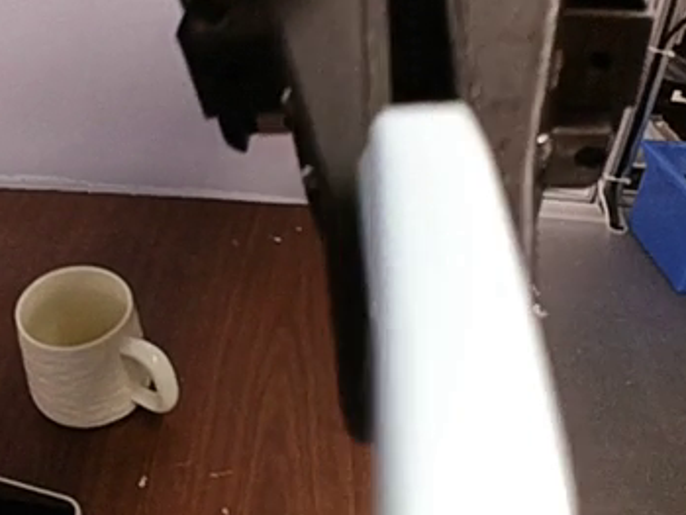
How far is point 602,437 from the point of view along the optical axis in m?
0.502

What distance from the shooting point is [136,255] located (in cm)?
63.7

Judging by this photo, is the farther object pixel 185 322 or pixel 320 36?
pixel 185 322

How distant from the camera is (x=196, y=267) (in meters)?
0.632

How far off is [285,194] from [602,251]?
1.202 feet

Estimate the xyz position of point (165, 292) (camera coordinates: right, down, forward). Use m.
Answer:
(-0.165, 0.033, 0.600)

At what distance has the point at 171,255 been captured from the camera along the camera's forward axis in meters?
0.642

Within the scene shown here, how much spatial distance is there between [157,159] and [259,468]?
17.00 inches

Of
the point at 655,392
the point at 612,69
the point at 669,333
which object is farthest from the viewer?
the point at 669,333

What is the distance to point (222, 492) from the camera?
44.1 cm

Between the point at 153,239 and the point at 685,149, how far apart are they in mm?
619

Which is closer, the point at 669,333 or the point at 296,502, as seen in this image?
the point at 296,502

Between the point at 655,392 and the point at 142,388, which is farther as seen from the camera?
the point at 655,392

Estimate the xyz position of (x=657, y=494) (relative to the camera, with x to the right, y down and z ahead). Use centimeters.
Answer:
(25.0, 18.7, 46.0)

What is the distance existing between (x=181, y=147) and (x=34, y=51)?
0.210 metres

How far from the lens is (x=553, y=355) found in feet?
1.886

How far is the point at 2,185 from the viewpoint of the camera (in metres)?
0.718

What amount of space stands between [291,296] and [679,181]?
0.421m

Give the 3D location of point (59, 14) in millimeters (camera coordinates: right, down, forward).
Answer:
(-314, -270, 654)

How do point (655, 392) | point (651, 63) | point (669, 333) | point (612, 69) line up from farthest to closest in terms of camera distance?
1. point (651, 63)
2. point (669, 333)
3. point (655, 392)
4. point (612, 69)

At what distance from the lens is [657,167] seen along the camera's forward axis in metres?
0.675

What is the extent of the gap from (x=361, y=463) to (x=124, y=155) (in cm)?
48.5

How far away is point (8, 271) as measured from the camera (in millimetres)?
598
